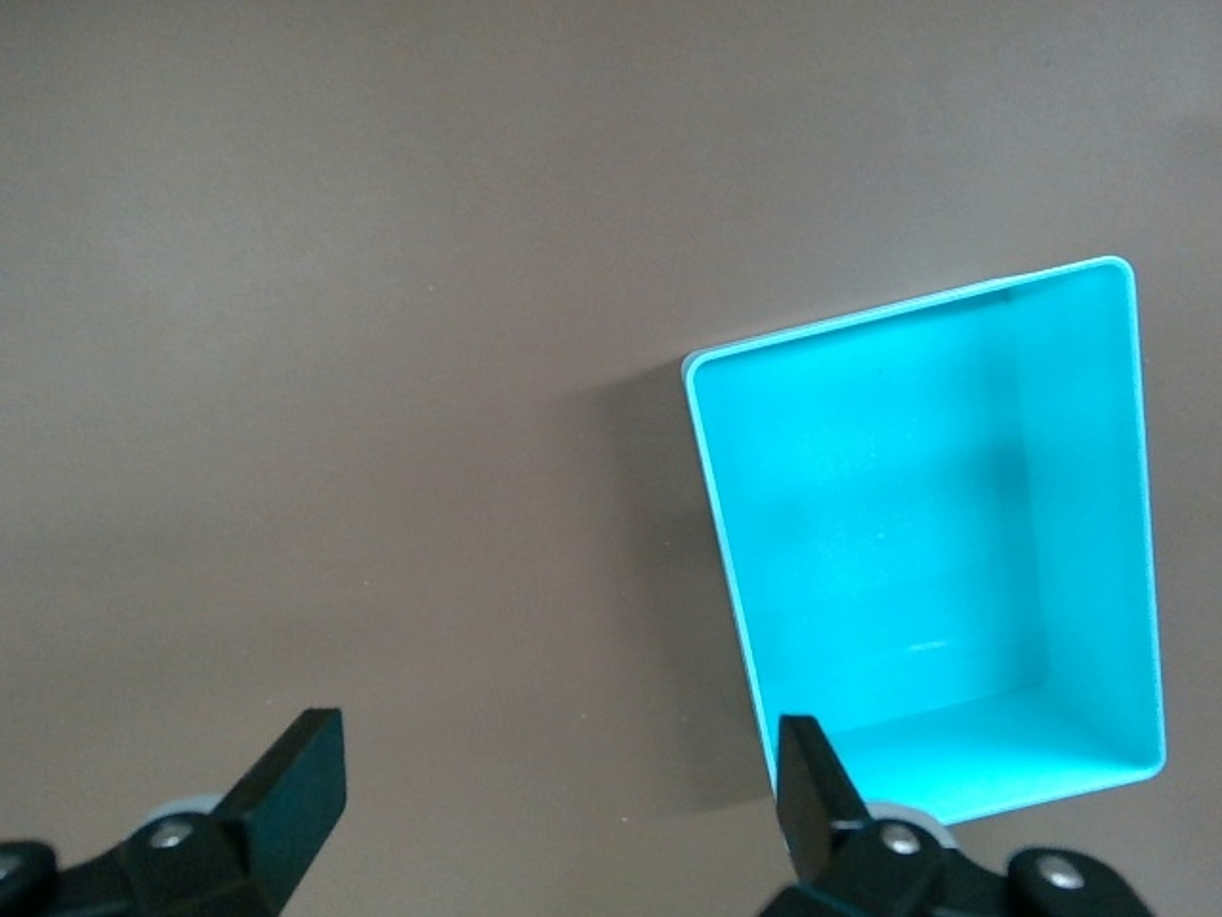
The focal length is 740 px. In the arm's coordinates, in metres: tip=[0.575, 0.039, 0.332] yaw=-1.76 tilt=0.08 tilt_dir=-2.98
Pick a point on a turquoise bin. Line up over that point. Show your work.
Turquoise bin: pixel (927, 463)
Going straight down, the gripper lands at: (579, 453)
Gap right in the image: about 0.239 m
Gap up in the image: about -0.012 m
Image right, in the arm's axes = (cos(yaw), sin(yaw)) = (cos(-1.76), sin(-1.76)) = (-0.188, -0.982)
Image up, in the arm's axes = (-sin(yaw), cos(yaw)) = (0.982, -0.188)
Move = gap right * image right + gap up * image up = 0.239 * (-0.188, -0.982) + (-0.012) * (0.982, -0.188) = (-0.057, -0.232) m
New position = tip + move = (0.575, 0.039) + (-0.057, -0.232) = (0.518, -0.193) m
Distance to move = sqrt((-0.057)^2 + (-0.232)^2) = 0.239 m
Lined up before the move (within 0.02 m)? 0.239 >= 0.02, so no
